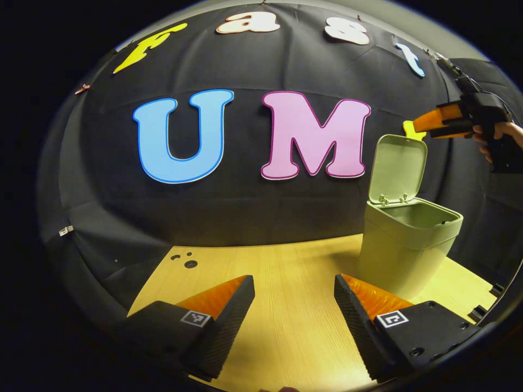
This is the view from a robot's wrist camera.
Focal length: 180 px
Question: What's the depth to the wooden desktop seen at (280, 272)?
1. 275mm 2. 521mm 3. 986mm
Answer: 2

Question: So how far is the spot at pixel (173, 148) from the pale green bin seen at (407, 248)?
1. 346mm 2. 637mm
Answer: 2

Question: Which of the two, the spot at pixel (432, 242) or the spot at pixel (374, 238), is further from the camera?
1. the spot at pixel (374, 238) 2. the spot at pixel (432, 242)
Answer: 1

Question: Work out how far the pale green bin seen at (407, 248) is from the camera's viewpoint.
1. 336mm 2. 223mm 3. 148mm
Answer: 2

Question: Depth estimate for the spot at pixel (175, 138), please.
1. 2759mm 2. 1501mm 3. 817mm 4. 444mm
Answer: 4

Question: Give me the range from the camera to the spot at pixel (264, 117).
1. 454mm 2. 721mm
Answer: 1

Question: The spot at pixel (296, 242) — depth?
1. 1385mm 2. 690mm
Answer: 2

